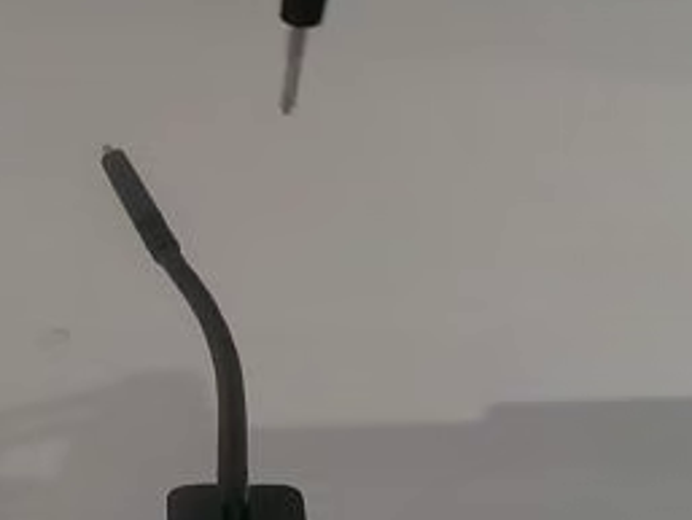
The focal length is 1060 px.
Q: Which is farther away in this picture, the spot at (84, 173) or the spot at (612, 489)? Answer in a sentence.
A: That would be the spot at (84, 173).
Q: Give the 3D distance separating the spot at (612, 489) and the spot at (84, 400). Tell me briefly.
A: Straight line: 16.1 cm.
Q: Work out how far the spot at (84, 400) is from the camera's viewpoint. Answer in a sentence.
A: It's about 33.1 cm away.
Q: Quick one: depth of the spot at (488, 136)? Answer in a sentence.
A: I'd estimate 45.1 cm.
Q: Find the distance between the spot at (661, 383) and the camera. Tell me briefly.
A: Somewhere near 33.6 cm.
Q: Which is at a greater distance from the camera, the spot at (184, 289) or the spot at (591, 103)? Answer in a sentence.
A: The spot at (591, 103) is deeper.
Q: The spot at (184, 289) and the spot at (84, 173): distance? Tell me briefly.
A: About 9.9 cm.
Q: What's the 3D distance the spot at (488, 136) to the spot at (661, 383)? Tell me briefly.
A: Roughly 14.9 cm.
